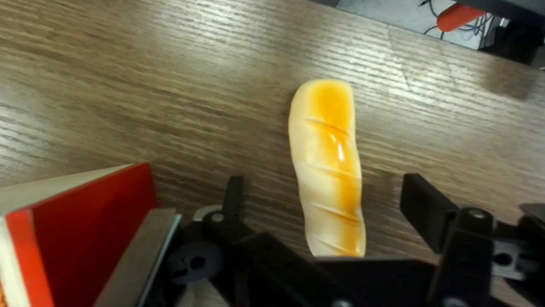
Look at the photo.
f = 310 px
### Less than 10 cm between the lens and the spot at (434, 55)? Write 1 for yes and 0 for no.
0

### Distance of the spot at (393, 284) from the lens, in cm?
Approx. 8.6 cm

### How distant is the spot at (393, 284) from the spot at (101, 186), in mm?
Approx. 106 mm

